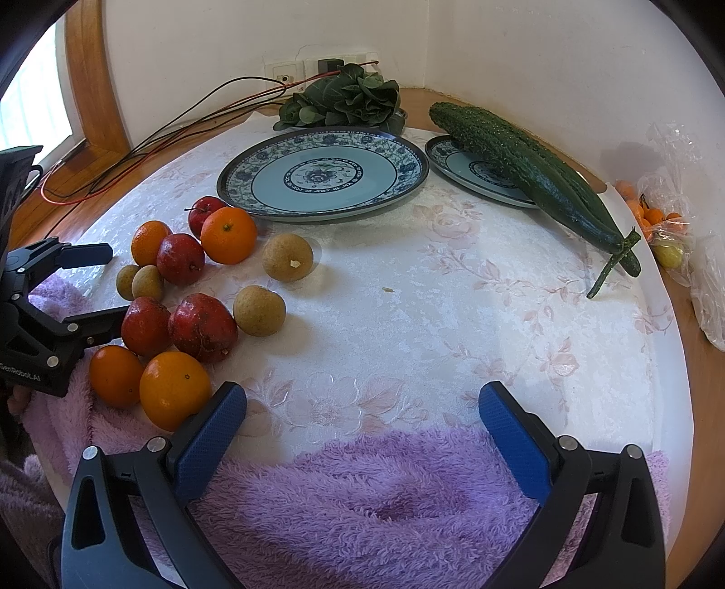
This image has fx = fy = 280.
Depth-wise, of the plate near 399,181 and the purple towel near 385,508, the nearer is the purple towel.
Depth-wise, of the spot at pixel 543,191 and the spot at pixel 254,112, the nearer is the spot at pixel 543,191.
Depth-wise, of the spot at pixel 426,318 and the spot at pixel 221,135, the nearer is the spot at pixel 426,318.
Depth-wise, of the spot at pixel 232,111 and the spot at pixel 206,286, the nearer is the spot at pixel 206,286.
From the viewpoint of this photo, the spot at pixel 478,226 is 18.2 centimetres away.
